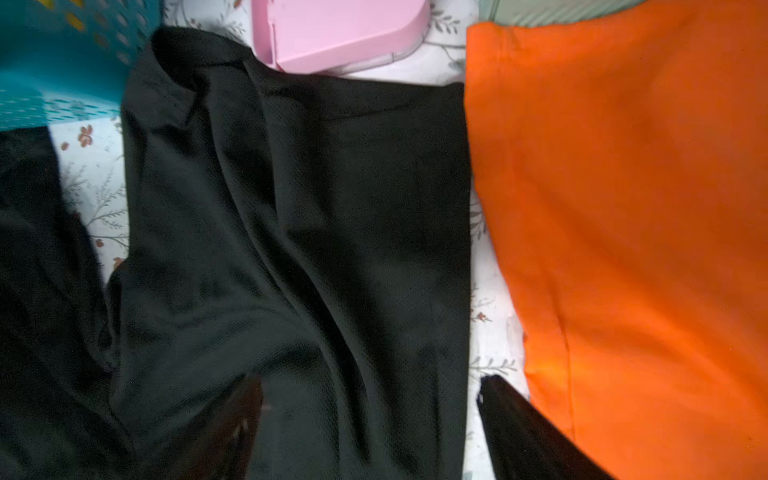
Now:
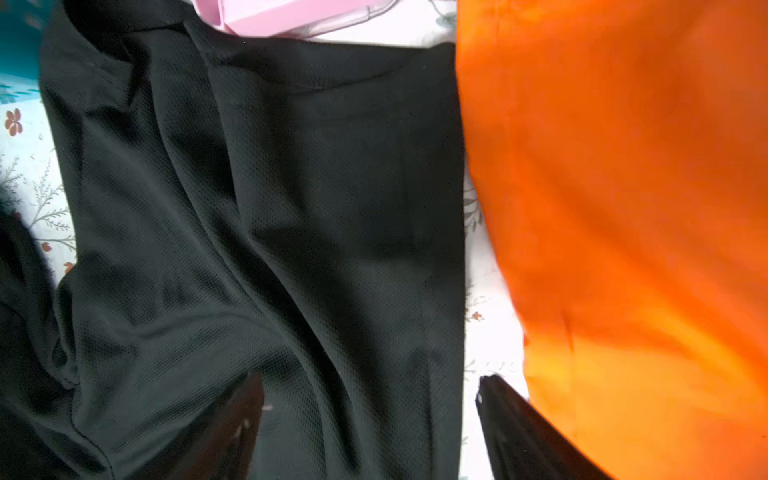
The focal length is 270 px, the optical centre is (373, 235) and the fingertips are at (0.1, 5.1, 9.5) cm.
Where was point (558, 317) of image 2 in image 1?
[554, 318]
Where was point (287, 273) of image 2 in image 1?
[315, 269]
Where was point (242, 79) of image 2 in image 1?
[287, 107]
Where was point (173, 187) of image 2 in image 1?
[220, 193]
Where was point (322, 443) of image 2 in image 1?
[337, 429]
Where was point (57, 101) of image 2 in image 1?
[131, 120]
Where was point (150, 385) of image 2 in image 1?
[180, 371]
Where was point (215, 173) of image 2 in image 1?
[259, 182]
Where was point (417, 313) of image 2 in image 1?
[427, 310]
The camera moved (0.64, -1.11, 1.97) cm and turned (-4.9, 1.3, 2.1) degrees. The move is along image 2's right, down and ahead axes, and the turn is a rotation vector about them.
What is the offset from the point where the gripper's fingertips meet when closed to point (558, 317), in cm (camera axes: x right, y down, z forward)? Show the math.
In image 1: (554, 318)
Lens distortion: small
Corrected for the turn = (554, 318) rotated by (4.9, -1.3, -2.1) degrees = (544, 286)
Shift in y = 286 − 317 = -31 px
Pixels from centre = 286 − 235 = 51 px
Depth = (focal length × move down − pixels from centre × move ahead) / shift = (270 × (-1.11) − 51 × 1.97) / (-31) = (-299.7 − 100.47) / (-31) = -400.17 / (-31) = 12.9 cm
Right of the camera ≈ 8.9 cm
Down from the camera ≈ 3.7 cm
From the fingertips = (right, down, depth) − fingertips = (8.9, 3.7, 12.9) − (0.1, 5.1, 9.5) = (8.8, -1.4, 3.4) cm
Between the fingers? no
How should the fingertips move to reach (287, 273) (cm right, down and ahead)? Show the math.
In image 1: (315, 269)
Lens distortion: small
Corrected for the turn = (315, 269) rotated by (4.9, -1.3, -2.1) degrees = (310, 248)
Shift in y = 248 − 273 = -25 px
Pixels from centre = 248 − 235 = 13 px
Depth = (focal length × move down − pixels from centre × move ahead) / shift = (270 × (-1.11) − 13 × 1.97) / (-25) = (-299.7 − 25.61) / (-25) = -325.31 / (-25) = 13.0 cm
Right of the camera = (x − centre x) × depth / focal length = (287 − 373) × 13.0 / 270 = -4.1 cm
Down from the camera = (y − centre y) × depth / focal length = (273 − 235) × 13.0 / 270 = 1.8 cm
From the fingertips = (right, down, depth) − fingertips = (-4.1, 1.8, 13.0) − (0.1, 5.1, 9.5) = (-4.2, -3.3, 3.5) cm
Between the fingers? no
